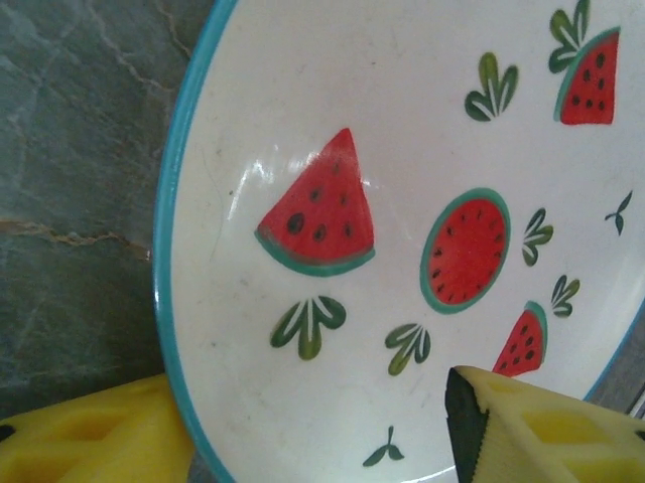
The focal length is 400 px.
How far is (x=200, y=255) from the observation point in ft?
0.251

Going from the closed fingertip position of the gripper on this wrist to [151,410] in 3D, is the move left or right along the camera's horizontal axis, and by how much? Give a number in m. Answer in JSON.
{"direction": "left", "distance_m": 0.032}

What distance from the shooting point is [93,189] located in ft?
0.253

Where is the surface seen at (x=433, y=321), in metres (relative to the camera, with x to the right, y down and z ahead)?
(0.037, 0.025, 0.126)

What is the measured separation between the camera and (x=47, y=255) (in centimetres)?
7.7

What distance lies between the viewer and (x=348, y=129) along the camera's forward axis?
0.302ft

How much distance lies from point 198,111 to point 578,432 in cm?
8.4

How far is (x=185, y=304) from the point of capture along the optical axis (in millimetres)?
76

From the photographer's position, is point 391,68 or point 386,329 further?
point 386,329

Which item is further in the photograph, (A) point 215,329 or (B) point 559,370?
(B) point 559,370

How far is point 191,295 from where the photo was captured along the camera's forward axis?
77 mm

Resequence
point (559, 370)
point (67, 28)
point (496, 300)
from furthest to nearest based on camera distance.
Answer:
point (559, 370) → point (496, 300) → point (67, 28)

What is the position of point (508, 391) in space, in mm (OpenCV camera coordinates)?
(37, 29, 76)

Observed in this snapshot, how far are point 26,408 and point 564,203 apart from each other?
0.558 ft

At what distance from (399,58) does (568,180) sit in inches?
3.44

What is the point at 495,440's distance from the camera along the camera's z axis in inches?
2.66

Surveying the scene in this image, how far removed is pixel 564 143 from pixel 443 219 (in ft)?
0.187

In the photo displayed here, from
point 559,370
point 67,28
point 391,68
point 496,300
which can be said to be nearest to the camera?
point 67,28

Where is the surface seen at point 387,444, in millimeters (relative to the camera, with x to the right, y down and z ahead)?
(23, 66, 129)

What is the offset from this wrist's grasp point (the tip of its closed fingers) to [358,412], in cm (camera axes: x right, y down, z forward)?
(1.1, 1.6, 2.5)

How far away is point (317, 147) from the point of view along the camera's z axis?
89 mm

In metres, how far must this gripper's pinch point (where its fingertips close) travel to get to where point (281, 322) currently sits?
0.018

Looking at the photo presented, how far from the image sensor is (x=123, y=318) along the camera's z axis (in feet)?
0.285

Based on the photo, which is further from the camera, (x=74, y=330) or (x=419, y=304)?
(x=419, y=304)

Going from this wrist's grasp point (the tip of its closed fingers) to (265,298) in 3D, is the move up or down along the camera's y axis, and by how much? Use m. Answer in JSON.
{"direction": "up", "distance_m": 0.022}

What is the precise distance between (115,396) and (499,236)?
0.117 meters
